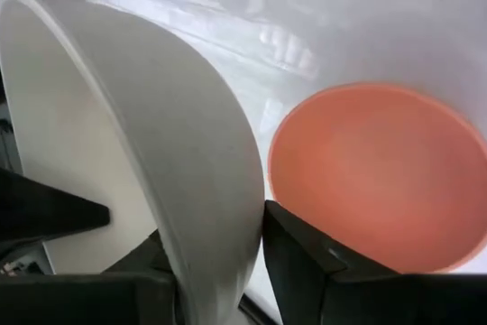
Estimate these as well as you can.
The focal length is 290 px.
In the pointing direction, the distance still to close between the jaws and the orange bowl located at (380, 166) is 16 cm.
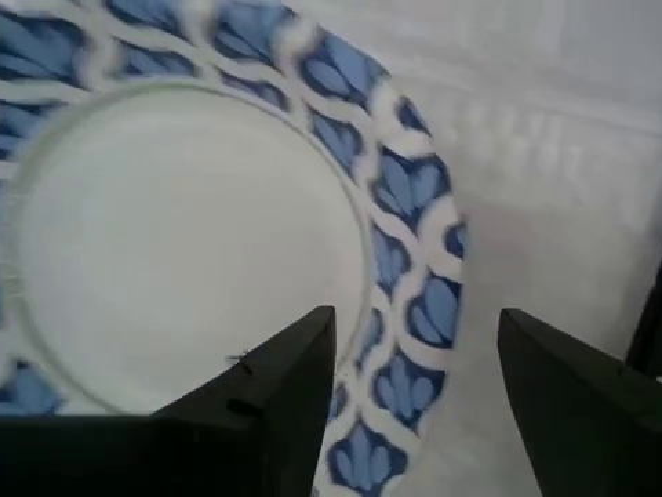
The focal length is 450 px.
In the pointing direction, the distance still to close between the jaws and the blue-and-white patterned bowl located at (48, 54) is 3 cm.
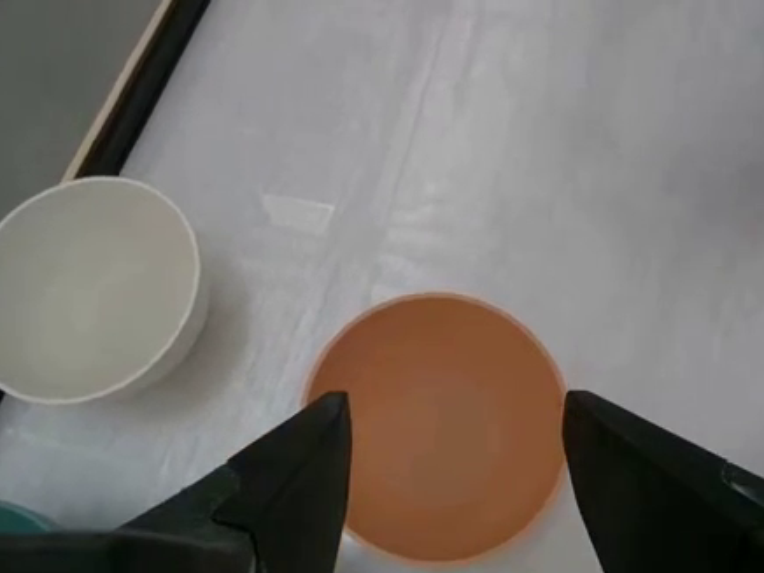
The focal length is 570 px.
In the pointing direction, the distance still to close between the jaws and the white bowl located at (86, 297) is 29 cm.
